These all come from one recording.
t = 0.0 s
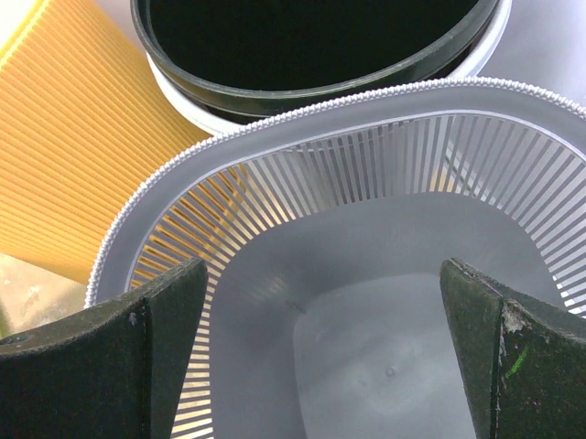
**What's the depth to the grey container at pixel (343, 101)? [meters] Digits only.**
0.189

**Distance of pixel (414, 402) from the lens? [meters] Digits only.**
0.396

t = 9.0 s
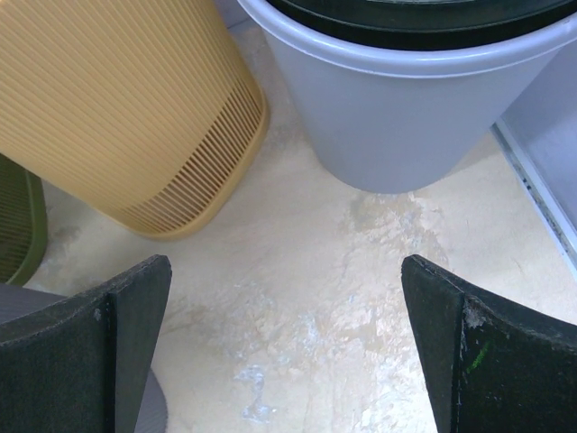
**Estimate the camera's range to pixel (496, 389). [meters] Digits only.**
0.082

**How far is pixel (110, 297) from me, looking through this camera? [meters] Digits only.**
0.100

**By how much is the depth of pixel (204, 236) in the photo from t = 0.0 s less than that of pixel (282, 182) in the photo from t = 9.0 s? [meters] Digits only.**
0.232

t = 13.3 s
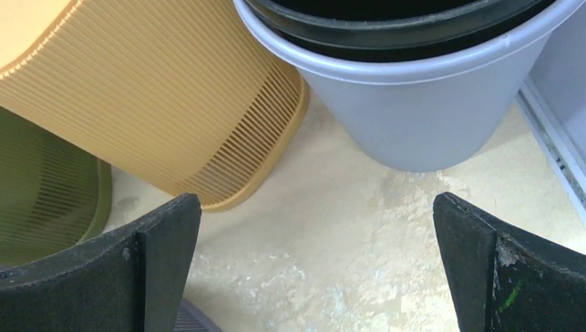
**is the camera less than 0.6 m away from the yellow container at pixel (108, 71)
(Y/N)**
Y.

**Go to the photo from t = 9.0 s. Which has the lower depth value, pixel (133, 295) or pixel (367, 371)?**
pixel (133, 295)

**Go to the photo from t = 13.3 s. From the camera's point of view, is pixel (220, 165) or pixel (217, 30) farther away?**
pixel (220, 165)

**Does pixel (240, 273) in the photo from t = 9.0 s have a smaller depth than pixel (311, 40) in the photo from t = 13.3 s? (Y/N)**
N.

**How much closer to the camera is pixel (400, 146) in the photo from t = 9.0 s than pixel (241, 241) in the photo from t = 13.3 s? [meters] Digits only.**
0.200

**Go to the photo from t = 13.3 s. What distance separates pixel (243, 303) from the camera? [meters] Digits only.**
0.473

